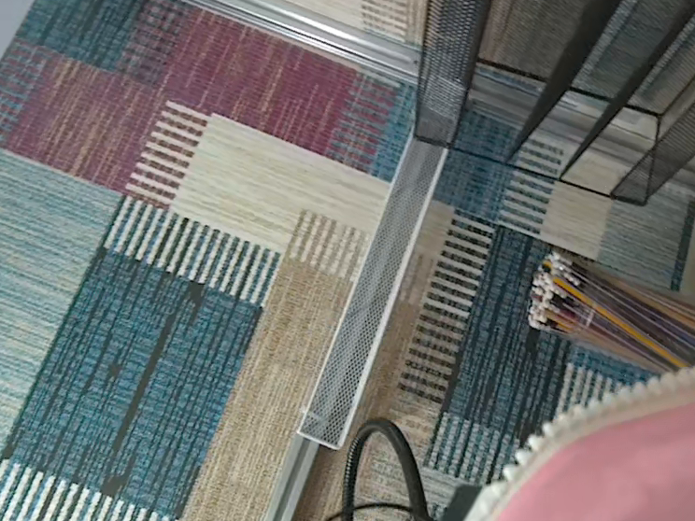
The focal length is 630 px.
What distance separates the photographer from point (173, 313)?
837mm

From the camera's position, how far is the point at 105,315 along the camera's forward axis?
840mm

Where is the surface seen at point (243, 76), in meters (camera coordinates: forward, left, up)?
(0.929, 0.133, 0.233)

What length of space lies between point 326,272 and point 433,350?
0.559 feet

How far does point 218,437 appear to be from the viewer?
31.17 inches

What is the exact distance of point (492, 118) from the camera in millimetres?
896

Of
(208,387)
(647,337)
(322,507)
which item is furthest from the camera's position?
(208,387)

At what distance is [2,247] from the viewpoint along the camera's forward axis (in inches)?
34.26

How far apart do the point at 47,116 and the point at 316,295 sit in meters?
0.416

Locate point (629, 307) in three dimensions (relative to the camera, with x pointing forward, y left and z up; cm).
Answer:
(60.8, -29.0, -4.6)

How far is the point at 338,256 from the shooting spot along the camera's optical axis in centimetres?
85.0

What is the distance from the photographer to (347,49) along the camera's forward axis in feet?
3.010

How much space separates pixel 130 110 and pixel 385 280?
409 millimetres

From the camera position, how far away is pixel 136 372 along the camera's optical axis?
0.818 metres

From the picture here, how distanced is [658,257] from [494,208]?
0.238 metres

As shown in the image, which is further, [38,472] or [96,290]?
[96,290]

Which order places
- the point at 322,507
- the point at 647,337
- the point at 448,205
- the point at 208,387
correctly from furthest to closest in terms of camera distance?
the point at 448,205 > the point at 208,387 > the point at 322,507 > the point at 647,337

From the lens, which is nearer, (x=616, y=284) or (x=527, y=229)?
(x=616, y=284)

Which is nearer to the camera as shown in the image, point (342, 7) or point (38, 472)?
point (38, 472)

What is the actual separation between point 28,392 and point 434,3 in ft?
2.073

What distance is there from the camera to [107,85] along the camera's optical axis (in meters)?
0.931

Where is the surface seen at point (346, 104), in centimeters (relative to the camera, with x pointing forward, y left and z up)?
(91.2, -0.7, 20.0)

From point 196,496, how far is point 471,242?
0.457m
